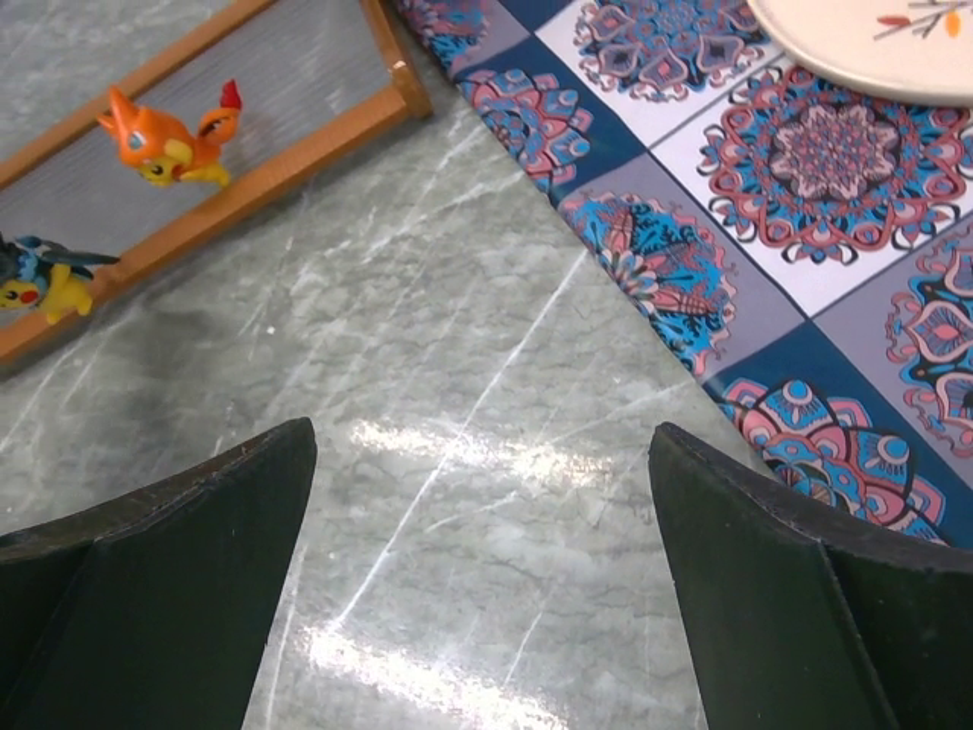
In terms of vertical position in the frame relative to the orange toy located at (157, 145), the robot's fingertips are further down.
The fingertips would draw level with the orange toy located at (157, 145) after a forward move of 21.6 centimetres.
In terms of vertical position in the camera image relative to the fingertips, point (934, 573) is further down.
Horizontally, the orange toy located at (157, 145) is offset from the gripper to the left.
